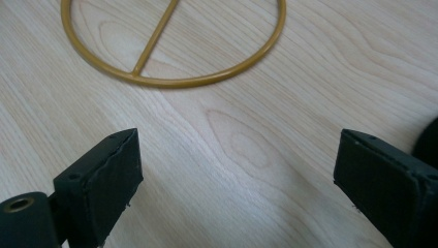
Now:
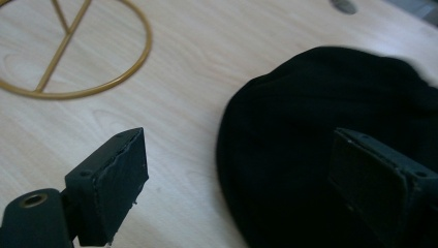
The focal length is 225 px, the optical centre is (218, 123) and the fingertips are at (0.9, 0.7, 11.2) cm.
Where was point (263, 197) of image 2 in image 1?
out of view
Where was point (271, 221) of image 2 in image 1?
out of view
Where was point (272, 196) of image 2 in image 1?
out of view
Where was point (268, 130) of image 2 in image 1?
out of view
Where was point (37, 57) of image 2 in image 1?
[137, 26]
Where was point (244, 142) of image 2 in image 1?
out of view
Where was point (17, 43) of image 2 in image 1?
[115, 7]
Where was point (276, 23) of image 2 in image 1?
out of view
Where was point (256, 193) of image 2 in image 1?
out of view
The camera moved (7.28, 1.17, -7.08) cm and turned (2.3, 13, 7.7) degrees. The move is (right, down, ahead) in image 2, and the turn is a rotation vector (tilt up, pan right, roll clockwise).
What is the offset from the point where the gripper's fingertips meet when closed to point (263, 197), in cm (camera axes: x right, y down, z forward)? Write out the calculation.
In image 1: out of view, so can't triangulate
Depth ≈ 15.3 cm
Right of the camera = (x - centre x) * depth / focal length = (263 - 218) * 15.3 / 225 = 3.1 cm
Down from the camera = (y - centre y) * depth / focal length = (197 - 123) * 15.3 / 225 = 5.0 cm
From the fingertips = (right, down, depth) - fingertips = (3.1, 5.0, 15.3) - (0.9, 0.7, 11.2) = (2.2, 4.3, 4.1) cm
Between the fingers? no
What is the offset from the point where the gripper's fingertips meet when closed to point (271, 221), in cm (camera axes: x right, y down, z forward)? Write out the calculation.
In image 1: out of view, so can't triangulate
Depth ≈ 15.4 cm
Right of the camera = (x - centre x) * depth / focal length = (271 - 218) * 15.4 / 225 = 3.6 cm
Down from the camera = (y - centre y) * depth / focal length = (221 - 123) * 15.4 / 225 = 6.7 cm
From the fingertips = (right, down, depth) - fingertips = (3.6, 6.7, 15.4) - (0.9, 0.7, 11.2) = (2.7, 6.0, 4.2) cm
Between the fingers? no
